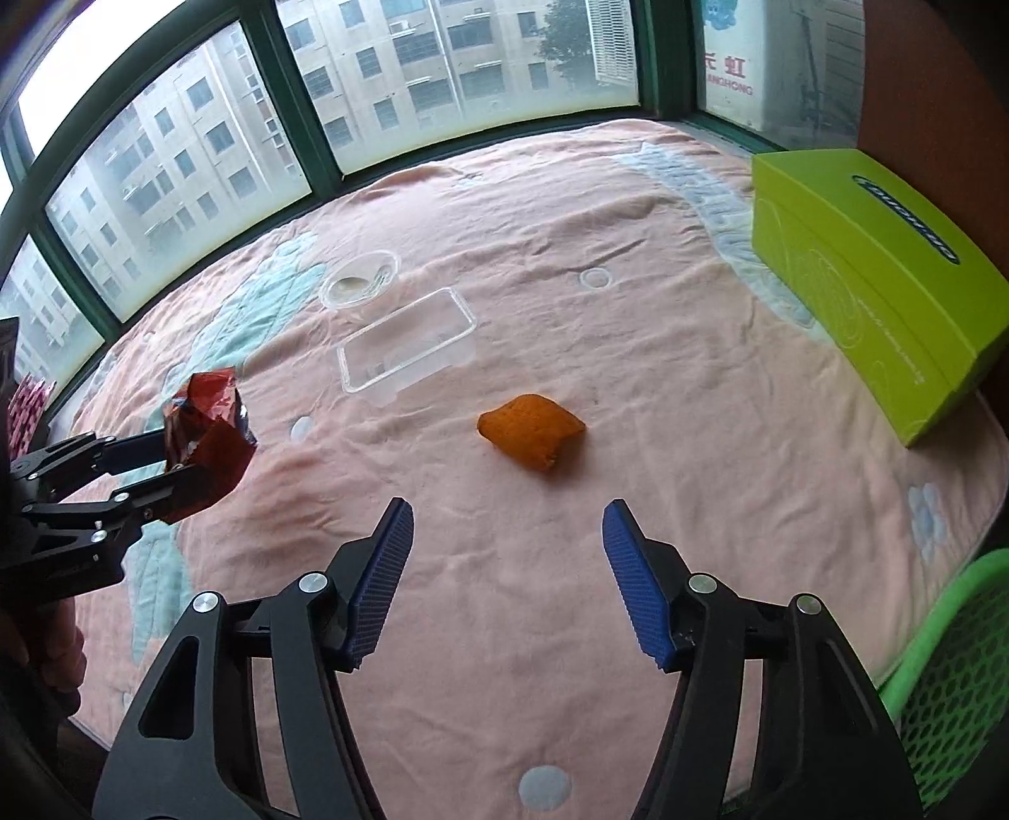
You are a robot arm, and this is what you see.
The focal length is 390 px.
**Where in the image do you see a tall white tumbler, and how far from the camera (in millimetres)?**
I can't see the tall white tumbler here.

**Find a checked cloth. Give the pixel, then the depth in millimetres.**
The camera can't see the checked cloth from here.

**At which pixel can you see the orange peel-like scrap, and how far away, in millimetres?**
x=533, y=433, 177 mm

